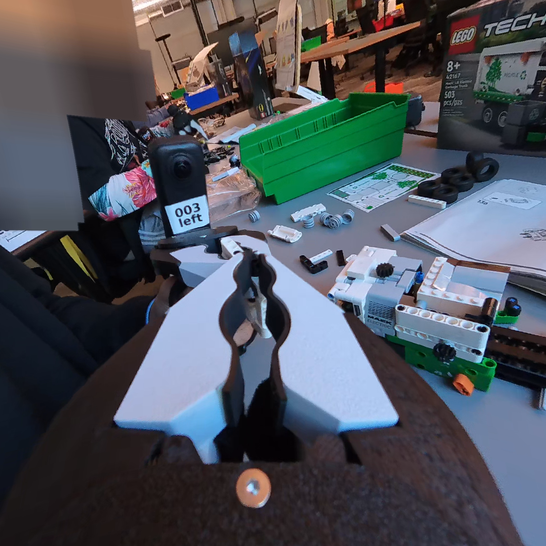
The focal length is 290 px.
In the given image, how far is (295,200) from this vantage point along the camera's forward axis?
1.870 feet

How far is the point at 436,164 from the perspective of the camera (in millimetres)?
523

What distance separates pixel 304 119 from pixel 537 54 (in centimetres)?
40.1

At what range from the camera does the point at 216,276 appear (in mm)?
113

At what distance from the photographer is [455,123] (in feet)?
1.729

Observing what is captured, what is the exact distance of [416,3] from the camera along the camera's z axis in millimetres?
4069

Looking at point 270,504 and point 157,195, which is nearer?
point 270,504

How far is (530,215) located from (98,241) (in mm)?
1154

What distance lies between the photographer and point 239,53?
1308 mm

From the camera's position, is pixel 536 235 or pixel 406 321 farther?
pixel 536 235

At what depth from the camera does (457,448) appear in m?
0.059

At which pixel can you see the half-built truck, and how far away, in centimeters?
[417, 302], 22.7 centimeters

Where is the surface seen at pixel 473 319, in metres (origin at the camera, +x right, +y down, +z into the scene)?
(0.141, 0.034, 0.211)

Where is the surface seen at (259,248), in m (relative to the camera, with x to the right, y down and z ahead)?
(-0.010, -0.016, 0.197)

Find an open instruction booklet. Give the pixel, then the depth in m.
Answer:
(510, 234), 0.331 m

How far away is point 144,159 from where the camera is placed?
3.346 ft

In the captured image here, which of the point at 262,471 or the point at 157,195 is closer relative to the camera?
the point at 262,471

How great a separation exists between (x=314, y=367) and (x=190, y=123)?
4.236 feet

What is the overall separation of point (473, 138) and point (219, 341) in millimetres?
604
